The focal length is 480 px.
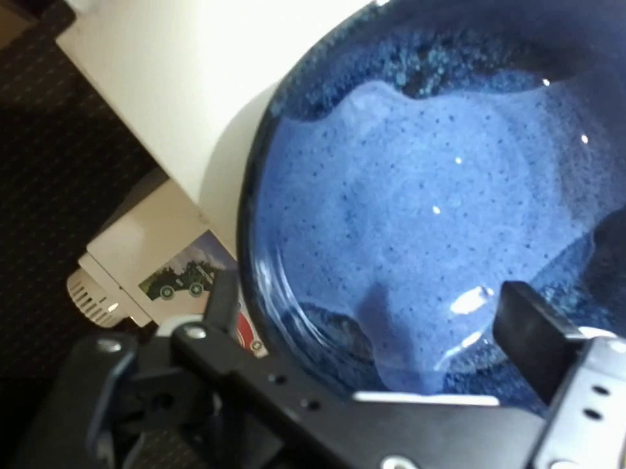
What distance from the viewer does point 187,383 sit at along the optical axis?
4.32 inches

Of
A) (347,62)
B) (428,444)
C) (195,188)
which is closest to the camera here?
(428,444)

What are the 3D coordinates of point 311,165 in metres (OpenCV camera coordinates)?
(-0.001, -0.029, 0.202)

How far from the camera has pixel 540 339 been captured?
0.455ft

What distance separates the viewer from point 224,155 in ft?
0.712

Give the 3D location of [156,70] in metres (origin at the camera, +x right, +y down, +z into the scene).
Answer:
(-0.067, -0.070, 0.202)

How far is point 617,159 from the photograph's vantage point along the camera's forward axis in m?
0.212

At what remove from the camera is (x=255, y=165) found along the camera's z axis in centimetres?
17.8

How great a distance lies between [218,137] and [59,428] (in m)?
0.155

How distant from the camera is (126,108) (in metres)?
0.202

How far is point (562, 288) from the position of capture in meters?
0.227

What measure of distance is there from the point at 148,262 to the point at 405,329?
9.38 inches

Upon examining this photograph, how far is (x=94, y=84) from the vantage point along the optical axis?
0.647 feet

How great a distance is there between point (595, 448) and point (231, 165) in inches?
6.93

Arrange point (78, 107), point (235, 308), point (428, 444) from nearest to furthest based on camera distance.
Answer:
point (428, 444) < point (235, 308) < point (78, 107)

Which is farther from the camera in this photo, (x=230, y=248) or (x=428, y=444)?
(x=230, y=248)

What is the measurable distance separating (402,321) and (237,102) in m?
0.129

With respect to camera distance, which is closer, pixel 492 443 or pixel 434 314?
pixel 492 443

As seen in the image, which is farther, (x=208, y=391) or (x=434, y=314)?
(x=434, y=314)

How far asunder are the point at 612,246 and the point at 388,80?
124 mm

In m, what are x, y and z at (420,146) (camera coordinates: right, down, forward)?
(0.047, -0.039, 0.214)

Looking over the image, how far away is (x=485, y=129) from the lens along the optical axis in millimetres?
215

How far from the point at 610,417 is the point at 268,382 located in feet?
0.200
